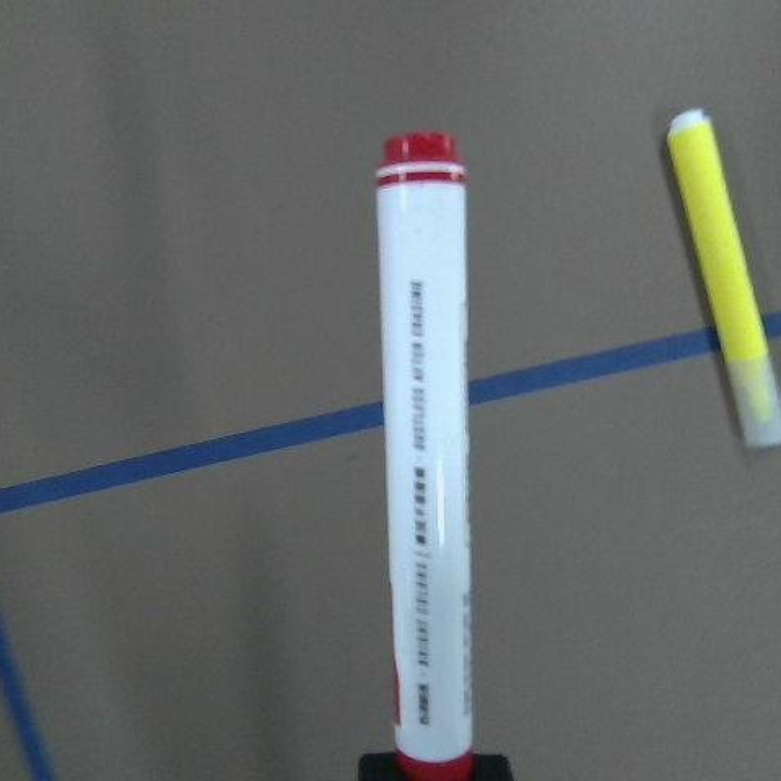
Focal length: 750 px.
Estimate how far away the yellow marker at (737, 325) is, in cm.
28.8
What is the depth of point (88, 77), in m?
0.29
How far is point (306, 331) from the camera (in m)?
0.30
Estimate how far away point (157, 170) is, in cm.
29.3
